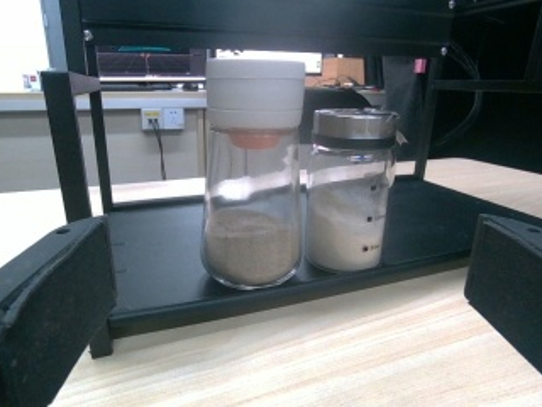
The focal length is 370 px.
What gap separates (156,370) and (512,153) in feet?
5.911

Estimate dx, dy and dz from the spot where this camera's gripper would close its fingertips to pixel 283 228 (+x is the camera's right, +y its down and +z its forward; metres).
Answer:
(0.004, 0.009, 0.143)

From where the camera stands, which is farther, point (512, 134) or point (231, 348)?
point (512, 134)

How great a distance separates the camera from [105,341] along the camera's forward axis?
0.211 meters

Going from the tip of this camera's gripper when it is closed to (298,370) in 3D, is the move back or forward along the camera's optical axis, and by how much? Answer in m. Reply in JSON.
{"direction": "forward", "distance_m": 0.098}

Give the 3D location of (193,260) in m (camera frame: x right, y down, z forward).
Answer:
(-0.065, 0.048, 0.307)

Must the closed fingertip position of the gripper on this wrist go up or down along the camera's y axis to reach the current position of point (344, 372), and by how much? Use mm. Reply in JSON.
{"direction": "down", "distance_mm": 88}

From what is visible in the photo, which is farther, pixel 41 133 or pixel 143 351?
pixel 41 133

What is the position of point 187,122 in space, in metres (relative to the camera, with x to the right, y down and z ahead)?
(-0.391, -0.374, 1.697)

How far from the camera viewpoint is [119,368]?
206 millimetres

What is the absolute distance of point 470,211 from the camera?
453 millimetres

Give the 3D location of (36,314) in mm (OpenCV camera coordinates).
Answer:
(-39, 19, 60)

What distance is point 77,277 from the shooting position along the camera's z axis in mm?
73

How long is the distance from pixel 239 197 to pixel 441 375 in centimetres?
15.8

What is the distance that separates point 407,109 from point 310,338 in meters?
1.645

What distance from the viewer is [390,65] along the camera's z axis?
5.654 ft

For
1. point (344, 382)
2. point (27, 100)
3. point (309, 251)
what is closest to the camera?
point (344, 382)

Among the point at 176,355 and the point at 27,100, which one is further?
the point at 27,100

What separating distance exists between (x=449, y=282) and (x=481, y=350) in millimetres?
87

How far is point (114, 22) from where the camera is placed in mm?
337

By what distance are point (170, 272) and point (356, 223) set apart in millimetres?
149

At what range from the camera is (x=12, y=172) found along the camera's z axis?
4.785ft

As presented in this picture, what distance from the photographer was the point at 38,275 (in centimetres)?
6.2

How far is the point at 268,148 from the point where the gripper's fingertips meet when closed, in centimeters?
12.6

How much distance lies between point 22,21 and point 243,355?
3.793 m

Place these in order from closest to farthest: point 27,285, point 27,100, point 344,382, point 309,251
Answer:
point 27,285 → point 344,382 → point 309,251 → point 27,100

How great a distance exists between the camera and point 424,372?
0.214 meters
